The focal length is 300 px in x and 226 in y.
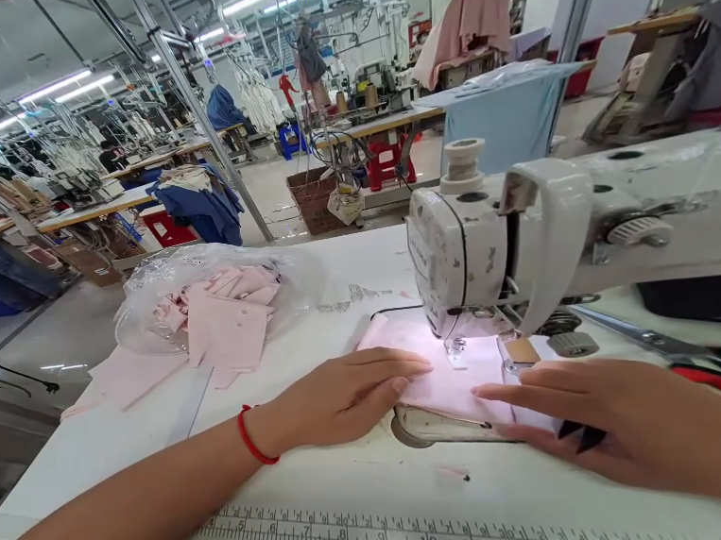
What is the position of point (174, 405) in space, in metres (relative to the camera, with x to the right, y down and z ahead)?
(-0.205, 0.202, 0.280)

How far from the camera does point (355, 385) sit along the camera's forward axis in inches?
8.88

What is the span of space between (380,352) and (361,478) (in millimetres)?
123

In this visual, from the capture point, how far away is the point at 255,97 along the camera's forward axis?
3.449 metres

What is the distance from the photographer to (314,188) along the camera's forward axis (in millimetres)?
1867

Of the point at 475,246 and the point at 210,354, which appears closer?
the point at 475,246

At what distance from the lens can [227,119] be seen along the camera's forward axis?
12.573ft

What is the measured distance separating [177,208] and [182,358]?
1.529 meters

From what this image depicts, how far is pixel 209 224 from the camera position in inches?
63.99

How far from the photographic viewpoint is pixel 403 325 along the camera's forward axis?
0.349 metres

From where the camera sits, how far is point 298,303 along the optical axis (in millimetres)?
401

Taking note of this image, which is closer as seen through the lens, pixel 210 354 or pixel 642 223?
pixel 642 223

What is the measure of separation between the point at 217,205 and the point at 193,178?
0.220 metres

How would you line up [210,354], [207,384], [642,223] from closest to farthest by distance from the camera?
[642,223] → [207,384] → [210,354]

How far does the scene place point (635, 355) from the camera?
29.6 cm

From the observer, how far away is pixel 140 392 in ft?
0.952

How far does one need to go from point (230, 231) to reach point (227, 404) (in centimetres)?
165.0

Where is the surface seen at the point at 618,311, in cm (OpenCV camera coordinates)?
(22.6, 5.3, 34.2)

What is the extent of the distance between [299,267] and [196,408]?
279mm

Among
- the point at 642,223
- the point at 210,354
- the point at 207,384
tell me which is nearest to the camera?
the point at 642,223

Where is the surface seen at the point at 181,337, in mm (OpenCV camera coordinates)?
(-240, 122, 348)

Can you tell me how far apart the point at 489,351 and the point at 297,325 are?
0.204 metres
